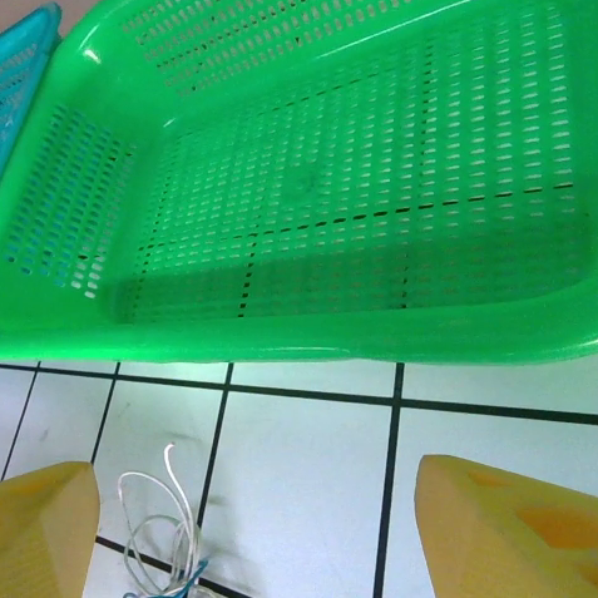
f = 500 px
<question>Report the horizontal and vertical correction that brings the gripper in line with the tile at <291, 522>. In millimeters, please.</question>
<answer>21 millimetres right; 126 millimetres down</answer>
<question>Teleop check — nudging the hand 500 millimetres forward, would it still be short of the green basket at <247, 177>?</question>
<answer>No</answer>
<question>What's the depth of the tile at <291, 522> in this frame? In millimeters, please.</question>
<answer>Around 234 millimetres</answer>
